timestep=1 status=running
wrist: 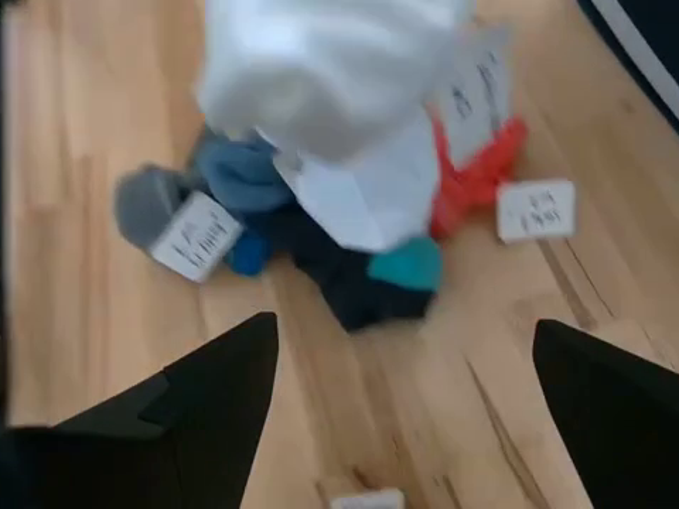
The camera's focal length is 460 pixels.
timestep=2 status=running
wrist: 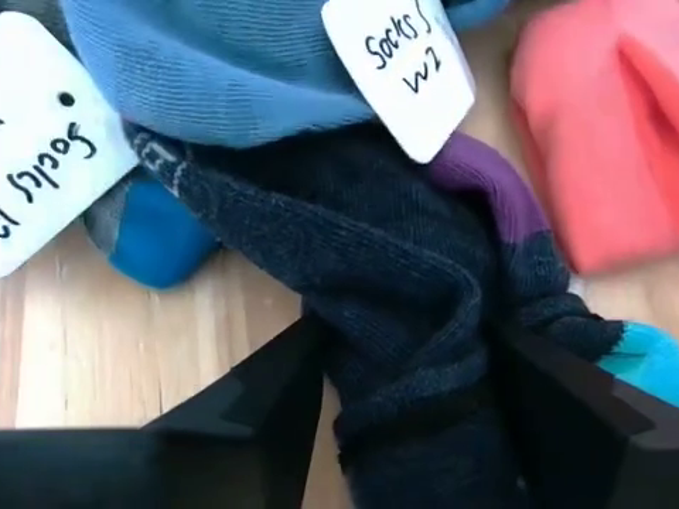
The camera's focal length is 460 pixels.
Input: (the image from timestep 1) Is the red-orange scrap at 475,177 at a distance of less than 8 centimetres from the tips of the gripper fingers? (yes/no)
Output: No.
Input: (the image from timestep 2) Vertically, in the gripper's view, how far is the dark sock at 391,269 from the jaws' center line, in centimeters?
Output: 2.2 centimetres up.
